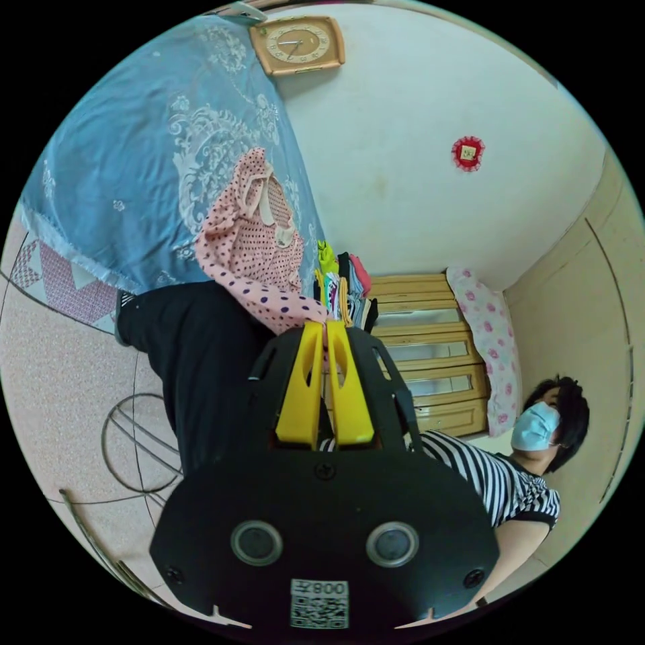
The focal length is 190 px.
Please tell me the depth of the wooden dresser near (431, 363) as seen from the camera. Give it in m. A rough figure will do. 1.7 m.
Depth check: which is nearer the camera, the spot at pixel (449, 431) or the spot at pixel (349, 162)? The spot at pixel (349, 162).
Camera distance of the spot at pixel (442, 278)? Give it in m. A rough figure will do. 1.9 m.
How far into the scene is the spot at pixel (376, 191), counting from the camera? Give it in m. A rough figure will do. 1.1 m.
